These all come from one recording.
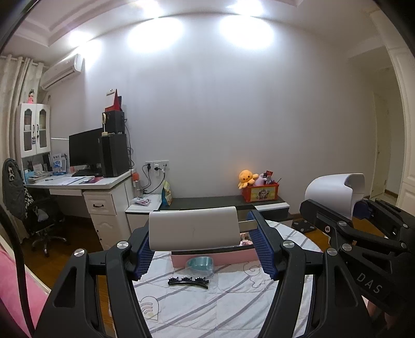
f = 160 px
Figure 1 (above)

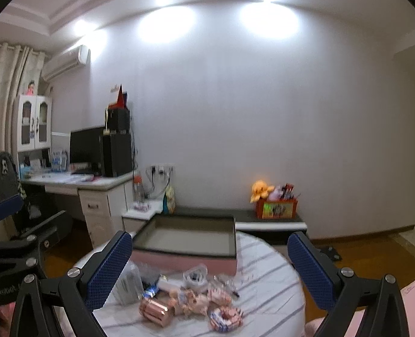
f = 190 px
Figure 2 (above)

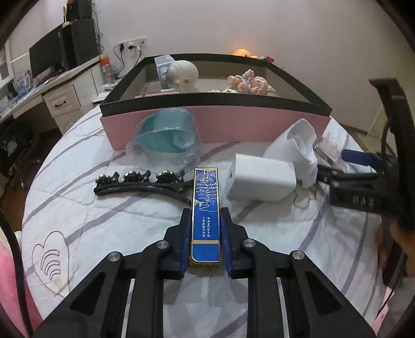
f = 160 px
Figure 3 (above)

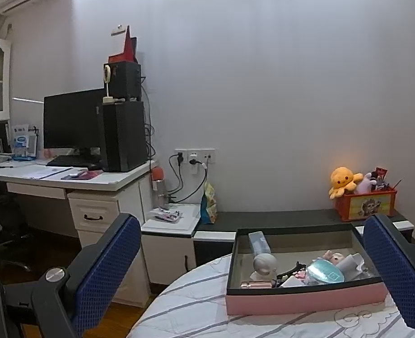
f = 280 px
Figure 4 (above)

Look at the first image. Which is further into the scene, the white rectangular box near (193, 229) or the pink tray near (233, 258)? the pink tray
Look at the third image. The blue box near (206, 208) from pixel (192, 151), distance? 4.7 cm
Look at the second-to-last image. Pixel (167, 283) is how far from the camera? 8.2 cm
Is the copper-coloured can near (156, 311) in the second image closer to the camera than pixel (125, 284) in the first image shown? no
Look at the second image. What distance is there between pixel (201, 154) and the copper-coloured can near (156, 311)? 137.4 cm
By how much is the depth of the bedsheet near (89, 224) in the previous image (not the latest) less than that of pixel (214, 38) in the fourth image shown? 136.5 cm
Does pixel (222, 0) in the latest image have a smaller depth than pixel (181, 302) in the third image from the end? no
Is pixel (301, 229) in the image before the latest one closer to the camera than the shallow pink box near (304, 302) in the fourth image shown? yes
